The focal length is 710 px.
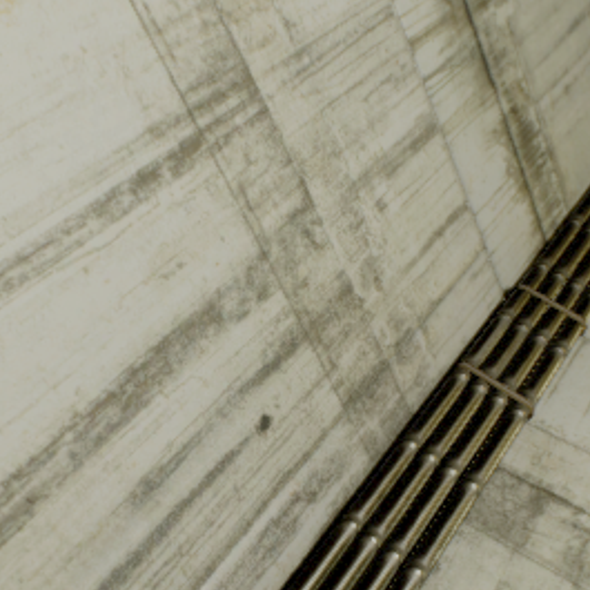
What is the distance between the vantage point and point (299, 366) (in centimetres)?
226

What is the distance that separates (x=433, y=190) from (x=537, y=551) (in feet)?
4.55

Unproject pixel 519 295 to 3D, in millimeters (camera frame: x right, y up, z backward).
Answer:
(935, -24, -3074)

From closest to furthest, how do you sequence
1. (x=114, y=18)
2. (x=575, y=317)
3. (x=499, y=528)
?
(x=114, y=18), (x=499, y=528), (x=575, y=317)

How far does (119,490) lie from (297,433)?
654 millimetres

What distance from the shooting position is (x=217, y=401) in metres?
2.01

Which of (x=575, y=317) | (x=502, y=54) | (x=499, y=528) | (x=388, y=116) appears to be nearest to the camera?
(x=499, y=528)

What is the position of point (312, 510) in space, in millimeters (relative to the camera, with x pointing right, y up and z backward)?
(55, -705, -2225)

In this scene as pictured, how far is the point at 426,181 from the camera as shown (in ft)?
9.31

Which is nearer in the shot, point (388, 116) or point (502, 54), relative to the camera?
point (388, 116)

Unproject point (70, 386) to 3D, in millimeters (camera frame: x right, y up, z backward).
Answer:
(-552, -230, -1703)

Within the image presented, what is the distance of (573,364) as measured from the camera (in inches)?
115

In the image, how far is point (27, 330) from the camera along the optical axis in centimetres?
165

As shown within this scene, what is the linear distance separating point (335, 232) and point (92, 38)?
95 cm

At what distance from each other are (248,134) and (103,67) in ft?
1.58

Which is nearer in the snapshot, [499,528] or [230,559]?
[230,559]

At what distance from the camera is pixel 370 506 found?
2.26 metres

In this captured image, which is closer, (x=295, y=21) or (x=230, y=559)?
(x=230, y=559)

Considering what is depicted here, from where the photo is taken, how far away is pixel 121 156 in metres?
1.90

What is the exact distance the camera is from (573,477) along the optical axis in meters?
2.50

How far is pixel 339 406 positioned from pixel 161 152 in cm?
99

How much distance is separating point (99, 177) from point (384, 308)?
1.15m

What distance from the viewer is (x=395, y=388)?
2.58 metres
